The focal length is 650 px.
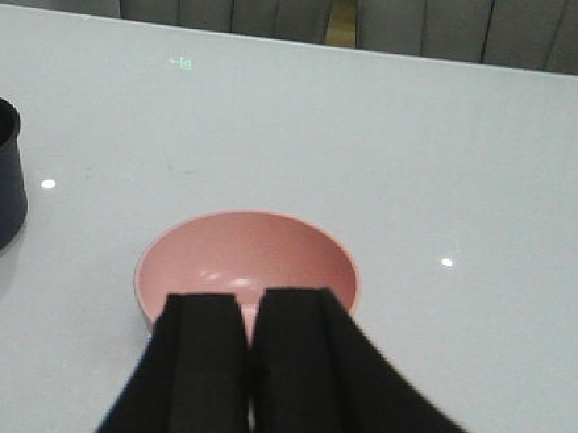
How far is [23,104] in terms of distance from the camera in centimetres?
69.6

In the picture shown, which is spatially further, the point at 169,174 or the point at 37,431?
the point at 169,174

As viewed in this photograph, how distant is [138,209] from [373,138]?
26.2 cm

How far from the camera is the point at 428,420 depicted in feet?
0.269

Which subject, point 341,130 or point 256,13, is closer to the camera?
point 341,130

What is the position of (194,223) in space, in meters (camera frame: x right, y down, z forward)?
(-0.063, 0.005, 0.428)

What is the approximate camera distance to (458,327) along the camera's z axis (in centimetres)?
45.0

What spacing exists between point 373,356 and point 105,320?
0.363 metres

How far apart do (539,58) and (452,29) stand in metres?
0.162

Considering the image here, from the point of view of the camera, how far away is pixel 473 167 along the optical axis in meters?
0.633

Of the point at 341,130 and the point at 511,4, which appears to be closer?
the point at 341,130

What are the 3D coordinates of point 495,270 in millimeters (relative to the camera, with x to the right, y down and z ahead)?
(152, 39, 503)

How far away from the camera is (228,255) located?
43.9 cm

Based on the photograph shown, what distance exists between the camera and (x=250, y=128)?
2.219 ft

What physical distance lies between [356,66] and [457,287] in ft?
1.419

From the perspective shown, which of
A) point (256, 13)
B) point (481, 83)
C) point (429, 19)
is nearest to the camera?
point (481, 83)

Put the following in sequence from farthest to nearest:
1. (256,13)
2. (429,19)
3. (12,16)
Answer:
(256,13) > (429,19) > (12,16)

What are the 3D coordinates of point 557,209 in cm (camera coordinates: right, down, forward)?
(22.7, -0.7, 57.9)

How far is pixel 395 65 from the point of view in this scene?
850 millimetres

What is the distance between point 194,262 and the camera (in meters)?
0.422

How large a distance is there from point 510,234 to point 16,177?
1.279ft

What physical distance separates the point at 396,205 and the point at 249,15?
3.008 feet

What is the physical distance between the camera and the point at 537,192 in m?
0.602
